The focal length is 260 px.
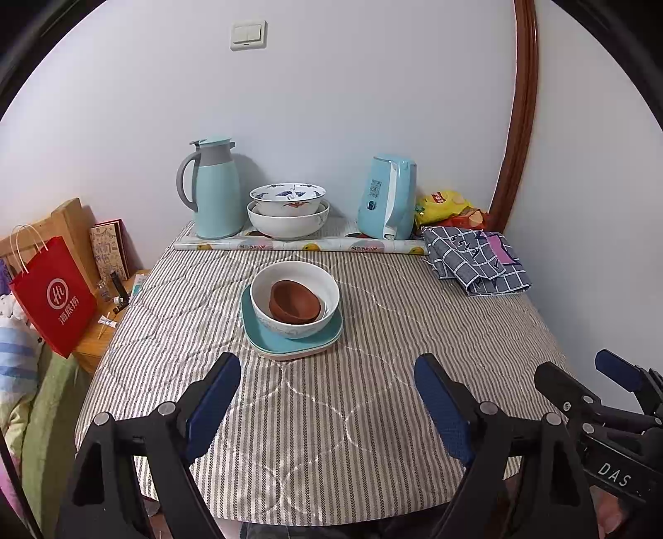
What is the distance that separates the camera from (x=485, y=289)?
0.496 metres

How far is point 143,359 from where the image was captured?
0.309 m

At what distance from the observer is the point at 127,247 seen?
2.266ft

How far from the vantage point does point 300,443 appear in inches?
10.10

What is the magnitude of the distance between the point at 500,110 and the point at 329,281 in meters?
0.776

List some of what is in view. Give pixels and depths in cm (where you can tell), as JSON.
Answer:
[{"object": "rolled patterned sheet", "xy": [298, 247], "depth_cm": 54.9}, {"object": "teal plate", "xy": [265, 344], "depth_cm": 34.8}, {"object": "small brown bowl", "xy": [295, 306], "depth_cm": 35.8}, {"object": "red paper bag", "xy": [54, 297]}, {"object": "folded checked cloth", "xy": [477, 259], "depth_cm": 52.6}, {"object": "blue-patterned bowl", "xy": [287, 198]}]

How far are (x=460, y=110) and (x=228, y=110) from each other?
0.642m

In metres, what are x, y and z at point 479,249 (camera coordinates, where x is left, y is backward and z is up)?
(-0.370, -0.539, 0.095)

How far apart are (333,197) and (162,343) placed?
0.564m

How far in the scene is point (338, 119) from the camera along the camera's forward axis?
0.549 m

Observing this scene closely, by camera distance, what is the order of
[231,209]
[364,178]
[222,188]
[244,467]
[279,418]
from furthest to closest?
[364,178], [231,209], [222,188], [279,418], [244,467]

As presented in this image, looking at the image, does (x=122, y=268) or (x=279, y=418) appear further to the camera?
(x=122, y=268)

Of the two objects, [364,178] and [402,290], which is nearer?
[402,290]

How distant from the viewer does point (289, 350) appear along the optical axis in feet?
1.133

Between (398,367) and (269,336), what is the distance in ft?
0.635

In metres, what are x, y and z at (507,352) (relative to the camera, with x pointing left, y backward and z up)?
(-0.329, -0.371, -0.116)

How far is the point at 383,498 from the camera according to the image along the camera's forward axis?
206 mm

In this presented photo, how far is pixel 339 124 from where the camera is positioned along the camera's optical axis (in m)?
0.559
